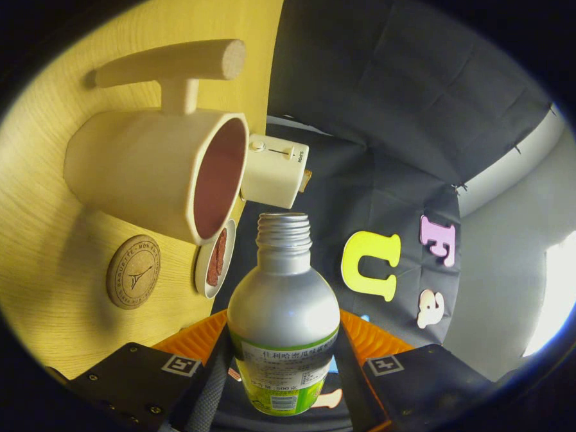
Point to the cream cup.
<158, 171>
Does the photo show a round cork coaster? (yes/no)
Yes
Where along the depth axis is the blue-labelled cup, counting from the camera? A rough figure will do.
No blue-labelled cup in this image
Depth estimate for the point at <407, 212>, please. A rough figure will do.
About 95 cm
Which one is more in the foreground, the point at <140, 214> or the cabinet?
No cabinet in this image
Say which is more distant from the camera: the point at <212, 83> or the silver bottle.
The point at <212, 83>
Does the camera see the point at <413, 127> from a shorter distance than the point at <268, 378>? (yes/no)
No
